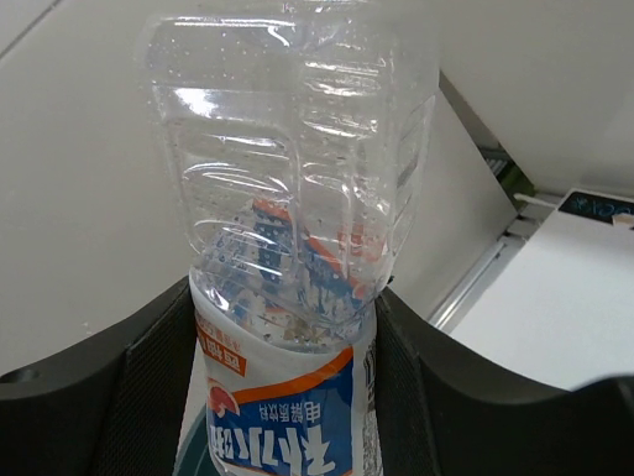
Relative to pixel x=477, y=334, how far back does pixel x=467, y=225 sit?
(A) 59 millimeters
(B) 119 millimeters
(B) 119 millimeters
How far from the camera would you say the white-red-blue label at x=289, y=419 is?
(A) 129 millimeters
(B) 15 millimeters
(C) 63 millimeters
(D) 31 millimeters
(A) 129 millimeters
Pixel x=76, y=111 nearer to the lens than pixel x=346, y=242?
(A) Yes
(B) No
(B) No
